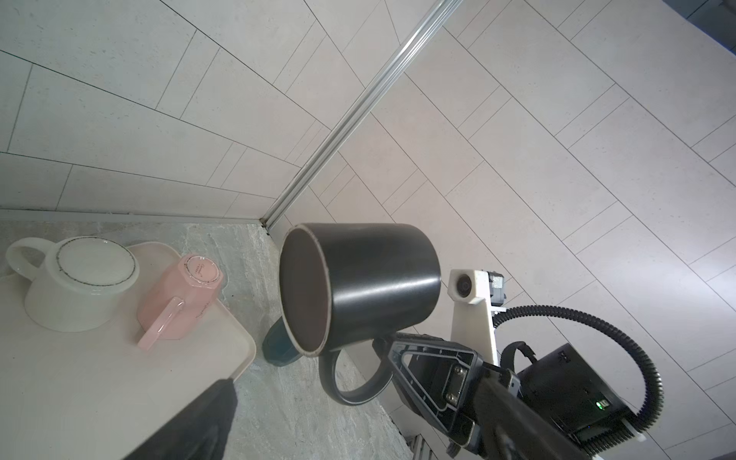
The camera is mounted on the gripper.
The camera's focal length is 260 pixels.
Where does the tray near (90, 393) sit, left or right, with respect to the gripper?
Pretty sure it's left.
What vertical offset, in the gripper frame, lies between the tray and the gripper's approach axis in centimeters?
18.7 cm down in the wrist view.
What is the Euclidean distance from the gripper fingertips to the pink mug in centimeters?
35.1 cm away.
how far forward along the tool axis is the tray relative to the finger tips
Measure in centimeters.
I'd say 12.4 cm.
